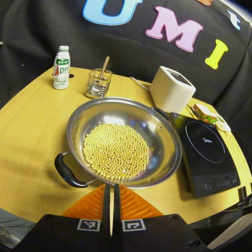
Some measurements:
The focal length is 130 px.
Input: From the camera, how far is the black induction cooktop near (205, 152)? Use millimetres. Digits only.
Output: 354
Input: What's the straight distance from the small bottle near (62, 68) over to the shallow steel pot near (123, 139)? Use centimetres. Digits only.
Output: 35.4
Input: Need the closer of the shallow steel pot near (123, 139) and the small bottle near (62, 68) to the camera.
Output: shallow steel pot
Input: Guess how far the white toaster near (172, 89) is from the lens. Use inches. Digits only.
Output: 18.3
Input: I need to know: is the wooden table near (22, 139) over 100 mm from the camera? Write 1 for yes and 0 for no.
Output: 1
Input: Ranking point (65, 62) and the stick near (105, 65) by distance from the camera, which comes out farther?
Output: stick near (105, 65)
